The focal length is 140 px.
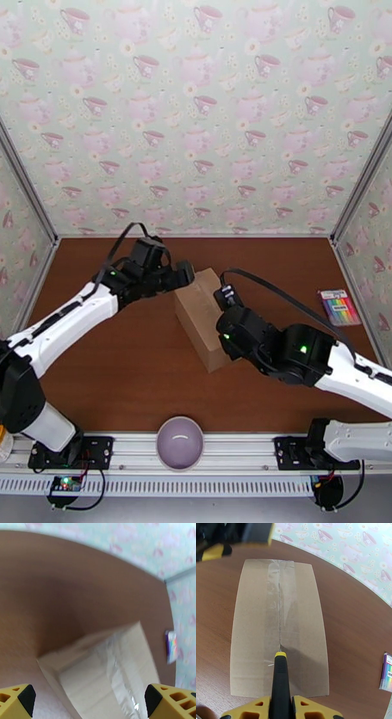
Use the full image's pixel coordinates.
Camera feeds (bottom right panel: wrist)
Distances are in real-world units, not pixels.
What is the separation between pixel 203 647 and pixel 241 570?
11.02 inches

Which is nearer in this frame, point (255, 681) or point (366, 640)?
point (255, 681)

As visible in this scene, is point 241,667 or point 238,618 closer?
point 241,667

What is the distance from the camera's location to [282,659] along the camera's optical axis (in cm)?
11.8

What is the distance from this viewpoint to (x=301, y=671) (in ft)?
0.517

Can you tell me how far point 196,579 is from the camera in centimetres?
36.7

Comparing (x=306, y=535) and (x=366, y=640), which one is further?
(x=306, y=535)

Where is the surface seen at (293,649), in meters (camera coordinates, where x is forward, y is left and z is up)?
(0.170, 0.001, -0.036)

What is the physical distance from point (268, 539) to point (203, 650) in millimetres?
306

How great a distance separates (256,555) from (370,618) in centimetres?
49.4

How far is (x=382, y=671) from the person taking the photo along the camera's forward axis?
1.236ft

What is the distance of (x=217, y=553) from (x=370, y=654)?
1.644 feet

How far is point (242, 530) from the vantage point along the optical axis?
0.104m

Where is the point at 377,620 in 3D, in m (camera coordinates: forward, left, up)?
(0.469, -0.338, 0.008)

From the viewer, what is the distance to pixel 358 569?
53.7cm

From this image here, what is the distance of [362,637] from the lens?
41.6 cm

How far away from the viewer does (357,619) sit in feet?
1.445

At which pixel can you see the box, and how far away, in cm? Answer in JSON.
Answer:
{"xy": [253, 629], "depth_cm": 17.0}
